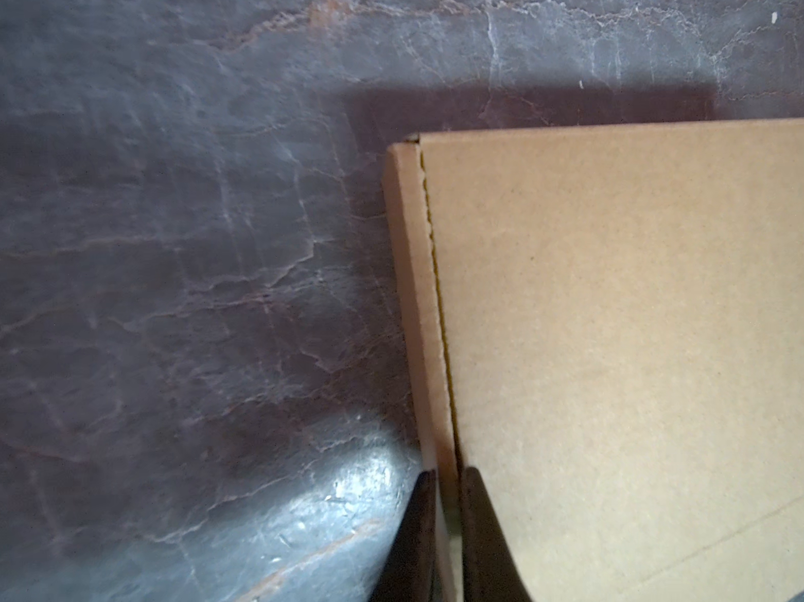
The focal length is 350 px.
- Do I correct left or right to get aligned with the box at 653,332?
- Right.
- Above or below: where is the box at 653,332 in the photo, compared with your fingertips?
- Above.
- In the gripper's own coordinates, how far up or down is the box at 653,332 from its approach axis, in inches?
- Up by 0.9 inches.
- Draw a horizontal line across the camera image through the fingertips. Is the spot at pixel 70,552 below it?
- Yes.
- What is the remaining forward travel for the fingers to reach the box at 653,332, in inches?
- 1.5 inches.
